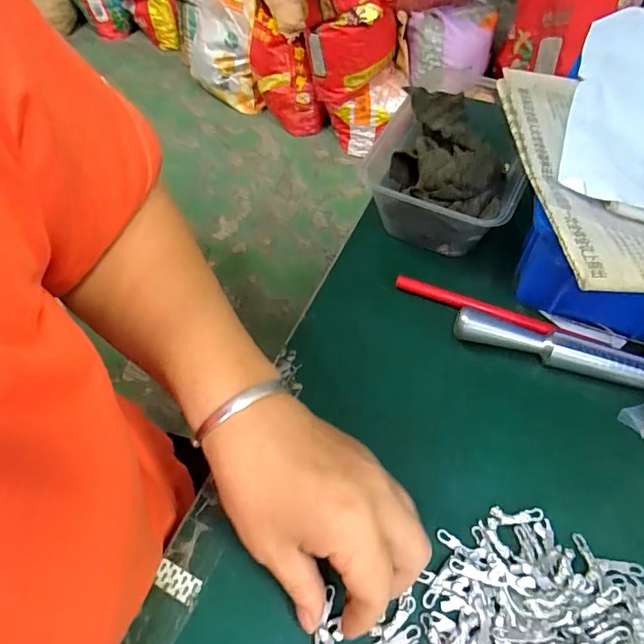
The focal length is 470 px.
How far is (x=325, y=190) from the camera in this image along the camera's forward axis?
1511mm

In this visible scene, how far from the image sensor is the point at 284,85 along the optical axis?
61.38 inches

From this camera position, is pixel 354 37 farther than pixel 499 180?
Yes

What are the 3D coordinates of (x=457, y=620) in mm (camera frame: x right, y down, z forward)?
(69, 151, 234)

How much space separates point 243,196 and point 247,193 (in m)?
0.02

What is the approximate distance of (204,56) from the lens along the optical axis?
168.1 centimetres

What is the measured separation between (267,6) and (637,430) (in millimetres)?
1677

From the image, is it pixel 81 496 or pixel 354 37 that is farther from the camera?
pixel 354 37

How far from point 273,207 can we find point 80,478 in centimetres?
131.6

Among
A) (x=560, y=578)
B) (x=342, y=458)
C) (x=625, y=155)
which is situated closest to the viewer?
(x=342, y=458)

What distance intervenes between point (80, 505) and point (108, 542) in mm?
23

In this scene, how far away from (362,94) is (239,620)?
1.53m

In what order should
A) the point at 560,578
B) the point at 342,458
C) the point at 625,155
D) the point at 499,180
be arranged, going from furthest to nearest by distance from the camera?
the point at 499,180 → the point at 625,155 → the point at 560,578 → the point at 342,458

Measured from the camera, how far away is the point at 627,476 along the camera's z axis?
27.4 cm

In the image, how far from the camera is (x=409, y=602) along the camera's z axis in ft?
0.78

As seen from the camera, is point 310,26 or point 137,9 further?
point 137,9

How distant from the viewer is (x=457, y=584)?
24.1cm

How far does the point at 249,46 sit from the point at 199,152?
379 millimetres

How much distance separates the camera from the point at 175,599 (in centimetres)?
24.5

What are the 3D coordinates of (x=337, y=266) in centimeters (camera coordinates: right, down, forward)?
(1.2, -4.2, 35.9)

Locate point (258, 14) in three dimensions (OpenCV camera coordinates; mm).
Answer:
(-203, -988, 1531)

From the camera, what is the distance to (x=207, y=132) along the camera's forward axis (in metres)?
1.75

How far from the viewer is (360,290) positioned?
352 millimetres
